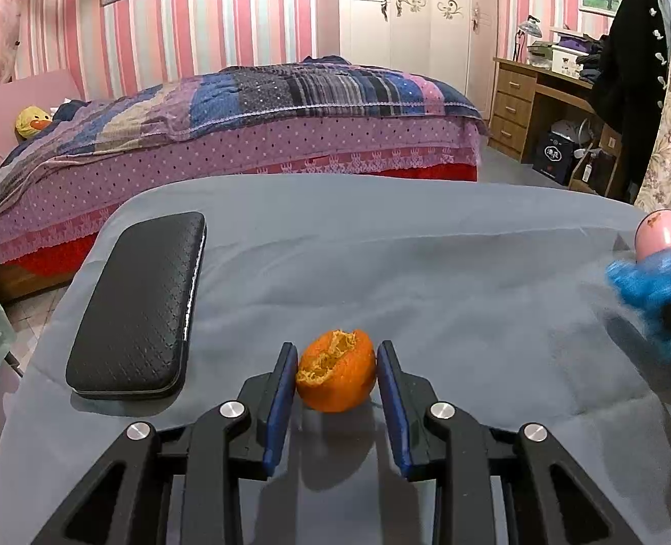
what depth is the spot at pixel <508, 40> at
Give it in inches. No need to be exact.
76 in.
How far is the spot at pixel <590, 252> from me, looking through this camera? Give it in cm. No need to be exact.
22 cm.
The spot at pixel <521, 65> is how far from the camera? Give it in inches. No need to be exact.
61 in.
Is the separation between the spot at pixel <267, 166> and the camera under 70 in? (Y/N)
Y.
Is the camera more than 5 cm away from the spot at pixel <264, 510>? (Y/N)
Y.
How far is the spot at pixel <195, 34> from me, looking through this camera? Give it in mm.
1894 mm.
